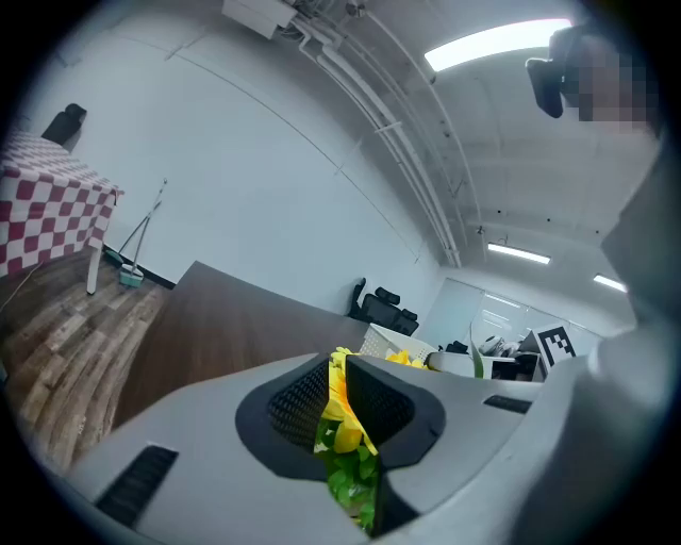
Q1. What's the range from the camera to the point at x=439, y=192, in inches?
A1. approximately 106.1 inches

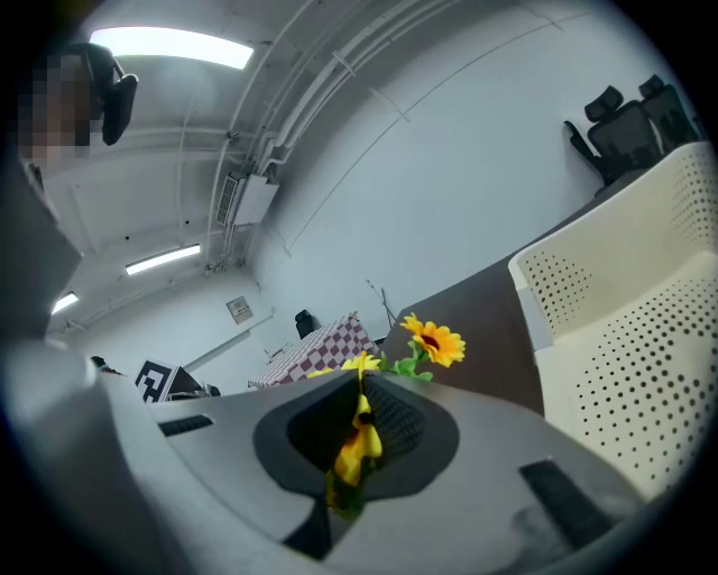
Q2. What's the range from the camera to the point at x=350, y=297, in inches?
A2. approximately 95.9 inches

